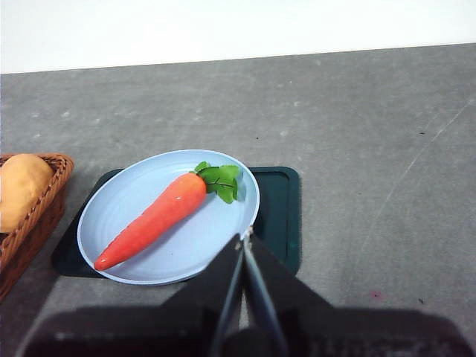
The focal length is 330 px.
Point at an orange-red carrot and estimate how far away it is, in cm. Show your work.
Pixel: (184, 195)
Endpoints: (110, 267), (201, 178)
Apparent size = √((201 - 110)² + (267 - 178)²) = 127 px
Actual size ≈ 12.8 cm
Distance = focal length × actual size / apparent size = 330 × 12.8 / 127 = 33.3 cm
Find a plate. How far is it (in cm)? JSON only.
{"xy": [184, 251], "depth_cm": 34.9}
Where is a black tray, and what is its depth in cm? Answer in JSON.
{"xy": [277, 224], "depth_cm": 36.5}
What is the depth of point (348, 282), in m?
0.310
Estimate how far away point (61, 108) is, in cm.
64.6
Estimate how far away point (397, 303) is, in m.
0.291
